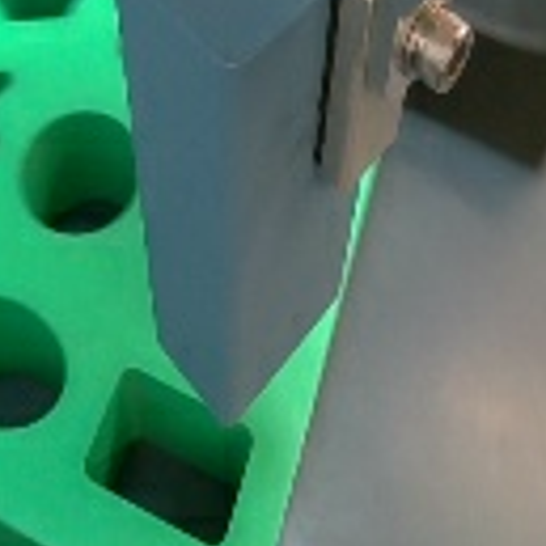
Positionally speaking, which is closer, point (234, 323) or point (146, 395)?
point (234, 323)

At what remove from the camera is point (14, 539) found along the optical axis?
0.756 ft

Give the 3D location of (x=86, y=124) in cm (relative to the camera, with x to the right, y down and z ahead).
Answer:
(-8.7, -5.2, 30.2)

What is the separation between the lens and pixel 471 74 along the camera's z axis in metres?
0.359

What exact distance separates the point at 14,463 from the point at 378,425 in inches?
6.15

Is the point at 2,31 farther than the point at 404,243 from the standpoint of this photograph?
No

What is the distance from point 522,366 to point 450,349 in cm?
3.5

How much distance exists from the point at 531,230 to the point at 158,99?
0.951ft

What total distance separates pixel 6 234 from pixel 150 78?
6.77 inches

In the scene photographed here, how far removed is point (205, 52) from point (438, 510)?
0.229m

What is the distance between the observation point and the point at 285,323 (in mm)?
168

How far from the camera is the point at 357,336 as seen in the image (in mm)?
322

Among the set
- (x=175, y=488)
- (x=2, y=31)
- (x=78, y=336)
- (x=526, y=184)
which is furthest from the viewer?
(x=526, y=184)

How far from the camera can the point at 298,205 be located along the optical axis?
13.9cm

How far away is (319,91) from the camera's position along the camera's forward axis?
122 millimetres

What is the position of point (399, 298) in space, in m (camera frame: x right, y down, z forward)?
(0.063, 0.009, 0.334)

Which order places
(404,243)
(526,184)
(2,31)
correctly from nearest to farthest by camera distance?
1. (2,31)
2. (404,243)
3. (526,184)

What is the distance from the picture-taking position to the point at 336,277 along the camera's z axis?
17.9cm

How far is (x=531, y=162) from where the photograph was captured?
379 mm

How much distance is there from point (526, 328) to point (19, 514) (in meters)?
0.242

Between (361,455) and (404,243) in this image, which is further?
(404,243)

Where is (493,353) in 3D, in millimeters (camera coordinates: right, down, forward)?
(106, 29, 327)

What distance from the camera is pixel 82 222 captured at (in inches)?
13.03
